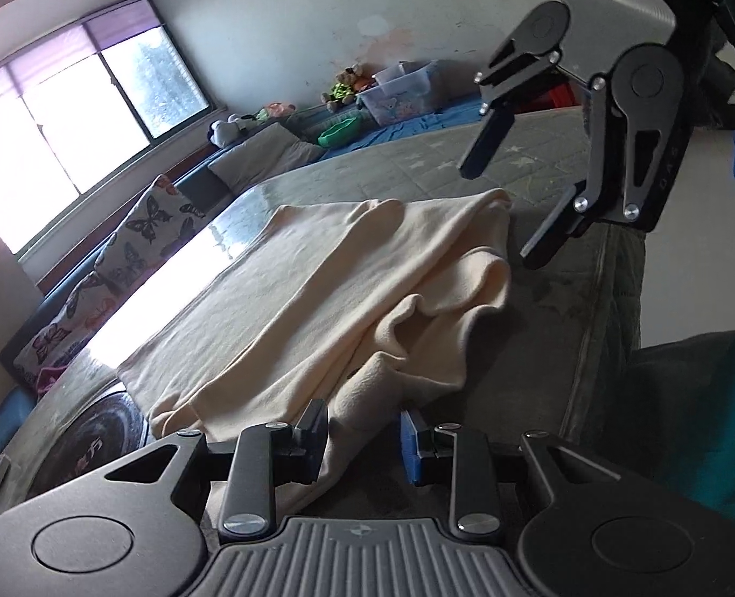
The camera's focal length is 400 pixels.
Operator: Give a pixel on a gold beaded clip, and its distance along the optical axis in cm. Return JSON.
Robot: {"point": null, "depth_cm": null}
